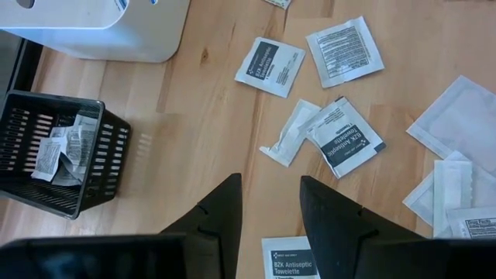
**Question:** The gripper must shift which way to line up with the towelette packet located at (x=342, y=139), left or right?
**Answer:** right

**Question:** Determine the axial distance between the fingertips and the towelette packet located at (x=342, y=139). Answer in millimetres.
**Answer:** 103 millimetres

